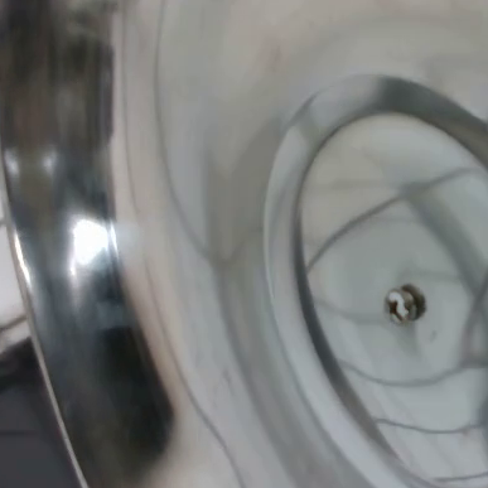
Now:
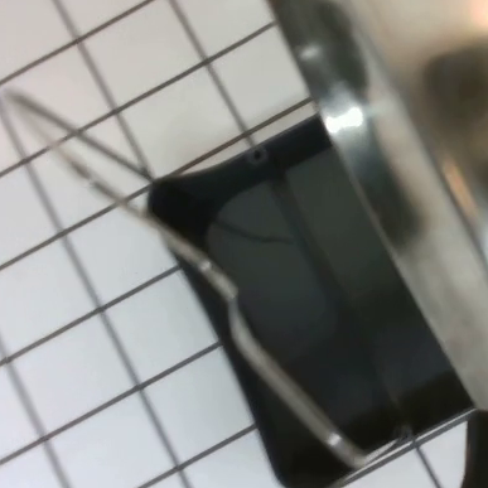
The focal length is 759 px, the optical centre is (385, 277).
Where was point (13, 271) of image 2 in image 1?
out of view
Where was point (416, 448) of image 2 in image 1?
out of view
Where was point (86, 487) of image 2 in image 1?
out of view
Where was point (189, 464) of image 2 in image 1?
out of view
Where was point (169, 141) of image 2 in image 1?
out of view
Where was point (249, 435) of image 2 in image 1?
out of view
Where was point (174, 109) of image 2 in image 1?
out of view
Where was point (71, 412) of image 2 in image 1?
out of view
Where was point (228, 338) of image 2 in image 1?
out of view
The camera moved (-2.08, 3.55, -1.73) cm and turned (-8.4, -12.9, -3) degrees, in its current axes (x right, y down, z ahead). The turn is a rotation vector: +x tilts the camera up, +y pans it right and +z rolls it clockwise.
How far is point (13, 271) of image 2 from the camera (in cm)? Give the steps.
In image 1: out of view, so can't triangulate
Depth by eye ≈ 35.7 cm
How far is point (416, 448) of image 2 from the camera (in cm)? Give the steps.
In image 1: out of view, so can't triangulate
Depth by eye ≈ 33.1 cm
